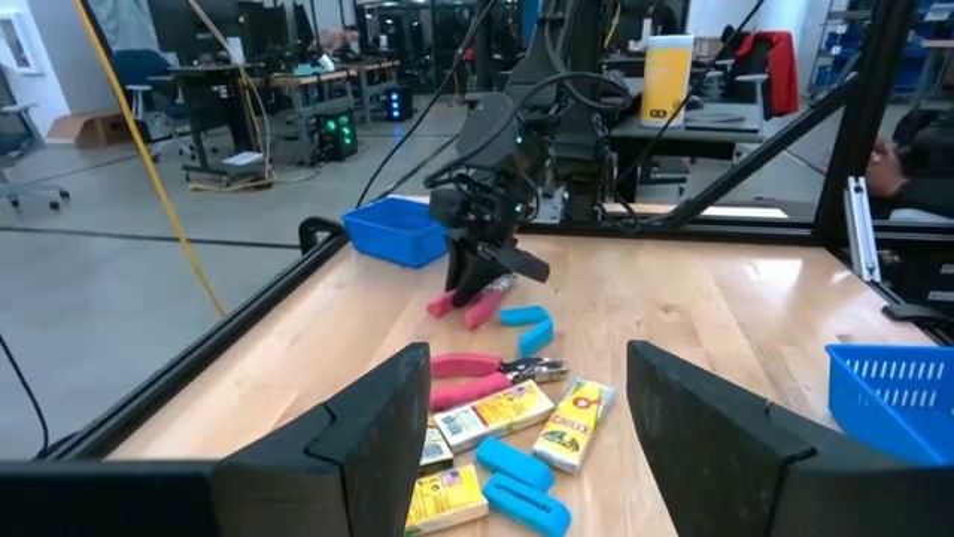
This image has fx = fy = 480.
The yellow pack at pixel (x=561, y=446) measures 0.033 metres across.
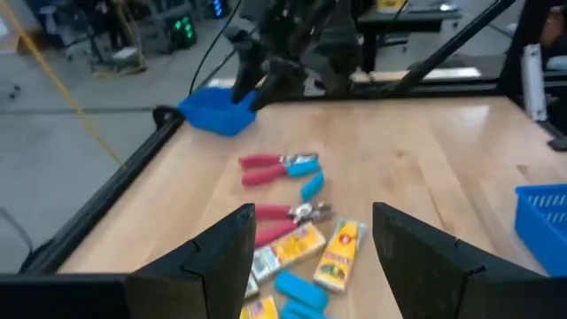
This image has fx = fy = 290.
The light-blue eraser at pixel (x=292, y=286) measures 0.021 metres across.
